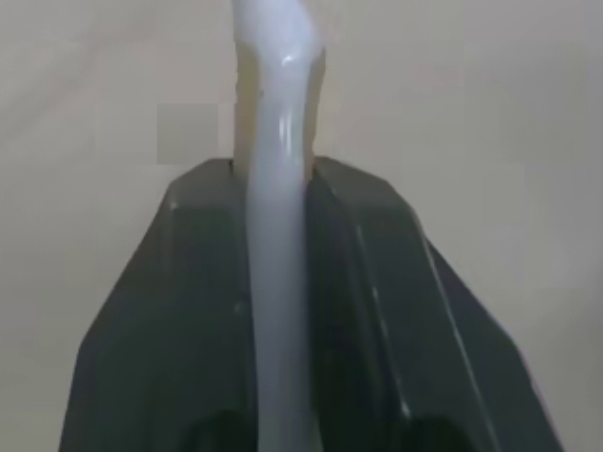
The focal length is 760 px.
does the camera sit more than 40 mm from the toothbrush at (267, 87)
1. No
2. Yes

2

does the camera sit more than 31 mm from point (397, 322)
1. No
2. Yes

2

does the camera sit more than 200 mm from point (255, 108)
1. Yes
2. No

2

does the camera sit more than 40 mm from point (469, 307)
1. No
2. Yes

2

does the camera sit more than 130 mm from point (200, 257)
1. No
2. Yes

1

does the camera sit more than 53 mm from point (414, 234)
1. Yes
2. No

1

